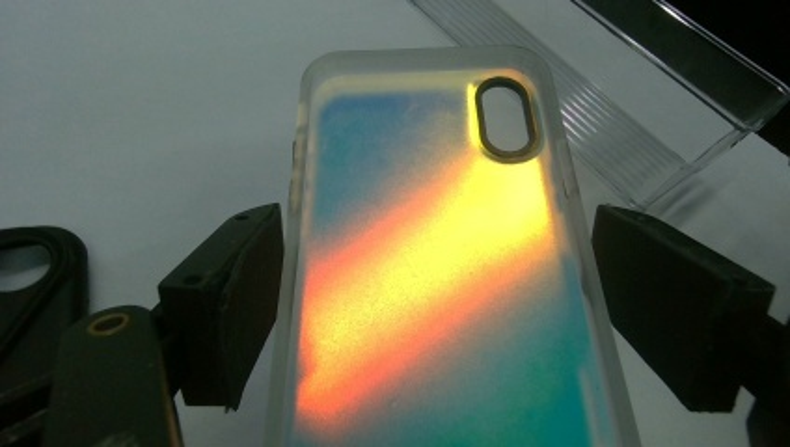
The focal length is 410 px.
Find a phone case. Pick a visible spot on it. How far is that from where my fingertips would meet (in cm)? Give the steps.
Where the fingertips would meet: at (431, 230), depth: about 11.2 cm
Phone case: at (446, 347), depth: about 7.8 cm
Forward = object depth - fingertip depth = 7.8 - 11.2 = -3.4 cm
Right of the fingertips: about 0.0 cm
Down from the fingertips: about 2.2 cm
Straight-line distance = sqrt(forward^2 + right^2 + down^2) = sqrt((-3.4)^2 + 0.0^2 + 2.2^2) = 4.0 cm
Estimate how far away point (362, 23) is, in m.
0.288
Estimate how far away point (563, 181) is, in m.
0.089
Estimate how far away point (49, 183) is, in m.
0.157
